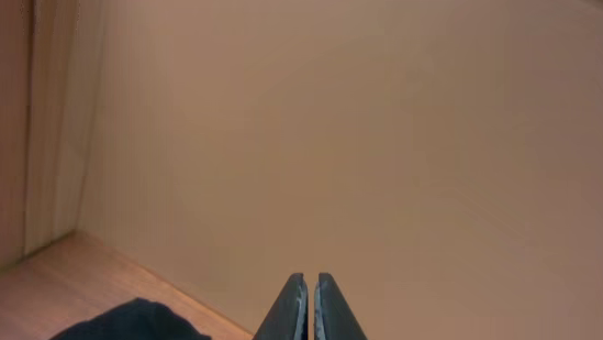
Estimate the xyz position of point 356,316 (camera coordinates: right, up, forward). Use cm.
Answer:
(10.0, -26.3, 64.3)

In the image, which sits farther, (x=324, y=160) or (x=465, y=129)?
(x=324, y=160)

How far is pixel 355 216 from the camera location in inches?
22.20

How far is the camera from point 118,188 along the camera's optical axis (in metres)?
0.722

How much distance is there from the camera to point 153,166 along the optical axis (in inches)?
26.35

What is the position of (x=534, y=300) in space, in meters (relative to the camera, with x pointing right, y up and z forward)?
(0.348, -0.195, 0.517)

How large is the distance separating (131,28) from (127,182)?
291 millimetres

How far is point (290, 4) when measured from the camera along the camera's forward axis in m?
0.470

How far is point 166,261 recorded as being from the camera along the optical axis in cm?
75.7

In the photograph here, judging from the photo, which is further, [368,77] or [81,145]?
[81,145]

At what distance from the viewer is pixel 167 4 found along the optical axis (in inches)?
21.13

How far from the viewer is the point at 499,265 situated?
0.514 metres

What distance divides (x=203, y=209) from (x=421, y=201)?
388 millimetres

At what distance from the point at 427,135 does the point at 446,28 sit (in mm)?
136

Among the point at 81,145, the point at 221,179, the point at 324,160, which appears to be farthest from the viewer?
the point at 81,145

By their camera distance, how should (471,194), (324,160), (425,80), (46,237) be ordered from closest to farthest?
(425,80) < (471,194) < (324,160) < (46,237)

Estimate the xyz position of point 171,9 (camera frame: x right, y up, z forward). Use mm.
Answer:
(-194, 241, 537)

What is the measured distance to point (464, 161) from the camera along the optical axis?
1.537 feet

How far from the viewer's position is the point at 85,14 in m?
0.578

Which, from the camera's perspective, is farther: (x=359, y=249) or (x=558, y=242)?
(x=359, y=249)

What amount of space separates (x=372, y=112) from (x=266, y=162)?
193 millimetres

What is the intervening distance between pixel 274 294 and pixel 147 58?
476 mm

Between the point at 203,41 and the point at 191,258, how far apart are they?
0.424 m
